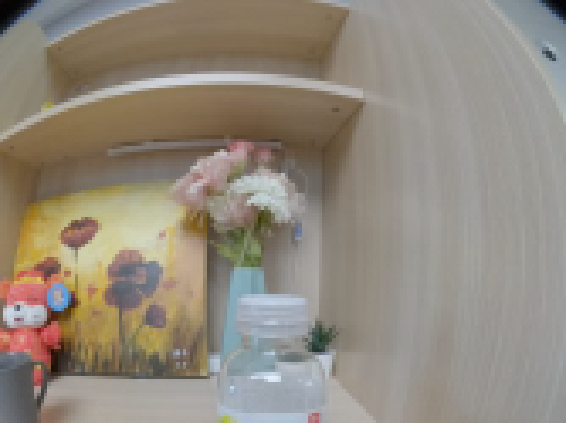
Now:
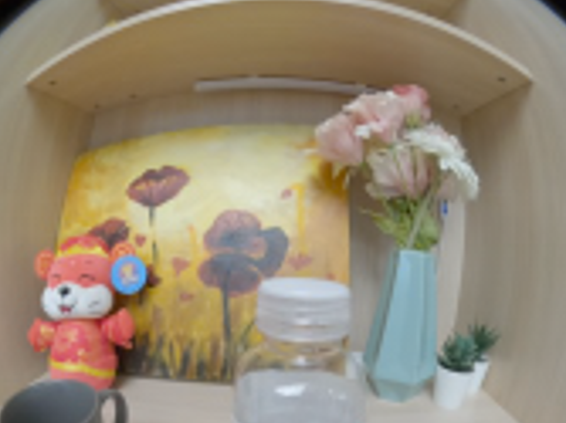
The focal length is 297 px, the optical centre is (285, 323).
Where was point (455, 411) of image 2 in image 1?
hidden
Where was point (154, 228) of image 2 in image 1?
[77, 264]
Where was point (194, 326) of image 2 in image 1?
[101, 334]
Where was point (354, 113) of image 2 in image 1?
[195, 172]
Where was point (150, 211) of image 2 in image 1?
[75, 252]
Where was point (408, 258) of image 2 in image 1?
[239, 274]
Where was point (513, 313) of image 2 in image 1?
[345, 309]
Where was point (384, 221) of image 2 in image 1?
[223, 249]
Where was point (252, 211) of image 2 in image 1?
[138, 250]
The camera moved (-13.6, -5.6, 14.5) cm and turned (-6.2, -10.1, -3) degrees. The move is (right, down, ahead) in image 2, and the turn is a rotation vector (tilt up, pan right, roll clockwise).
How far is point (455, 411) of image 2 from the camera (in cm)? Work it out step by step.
Match in image 1: hidden, so can't triangulate
Depth by eye ≈ 35.2 cm
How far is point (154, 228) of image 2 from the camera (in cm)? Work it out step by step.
Match in image 1: (77, 264)
Lens distortion: too large to triangulate
Depth by eye ≈ 39.6 cm
